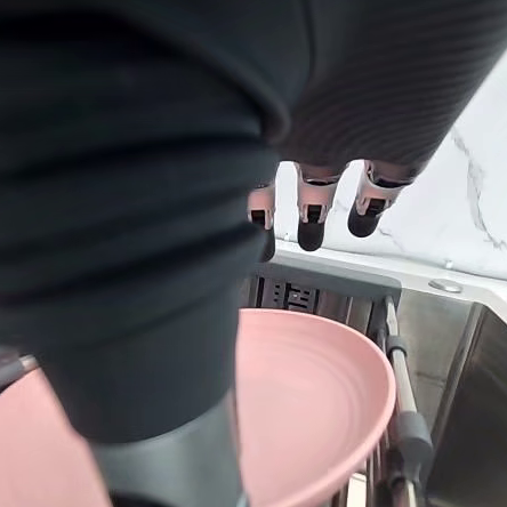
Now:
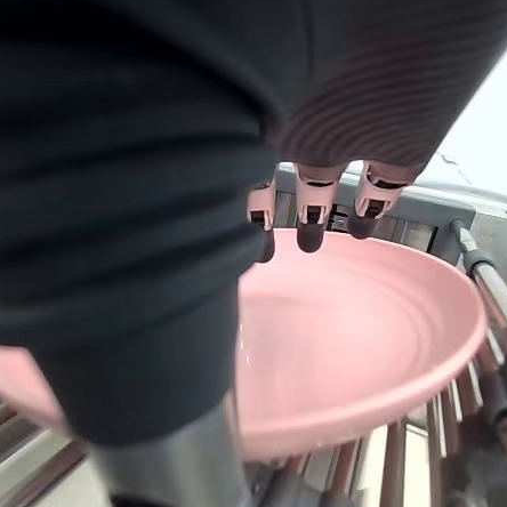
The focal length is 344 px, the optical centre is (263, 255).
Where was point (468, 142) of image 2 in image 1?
[399, 218]
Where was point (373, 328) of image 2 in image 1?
[317, 402]
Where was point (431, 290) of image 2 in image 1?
[360, 367]
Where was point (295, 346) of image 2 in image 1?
[253, 424]
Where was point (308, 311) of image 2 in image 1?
[265, 388]
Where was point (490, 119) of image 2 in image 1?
[414, 199]
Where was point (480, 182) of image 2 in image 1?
[412, 250]
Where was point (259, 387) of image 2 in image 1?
hidden
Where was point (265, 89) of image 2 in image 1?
on the gripper
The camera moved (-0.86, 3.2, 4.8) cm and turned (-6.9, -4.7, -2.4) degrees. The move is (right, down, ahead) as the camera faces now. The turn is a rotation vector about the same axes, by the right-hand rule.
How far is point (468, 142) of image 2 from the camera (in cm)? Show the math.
In image 1: (399, 218)
Lens distortion: small
Without the rotation = (399, 218) rotated by (6.9, 4.7, 2.4) degrees = (438, 180)
Disparity in y = 180 - 142 = 38 px
Pixels from centre = 180 - 255 = -75 px
Depth = (focal length * move down - pixels from centre * move ahead) / disparity = (344 * 3.2 - (-75) * 4.8) / 38 = (1100.8 - (-360)) / 38 = 1460.8 / 38 = 38.4 cm
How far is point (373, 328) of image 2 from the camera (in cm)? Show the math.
In image 1: (317, 402)
Lens distortion: small
Without the rotation = (317, 402) rotated by (6.9, 4.7, 2.4) degrees = (338, 360)
Disparity in x = 338 - 373 = -35 px
Pixels from centre = 338 - 263 = 75 px
Depth = (focal length * move right - pixels from centre * move ahead) / disparity = (344 * (-0.86) - 75 * 4.8) / (-35) = (-295.84 - 360) / (-35) = -655.84 / (-35) = 18.7 cm
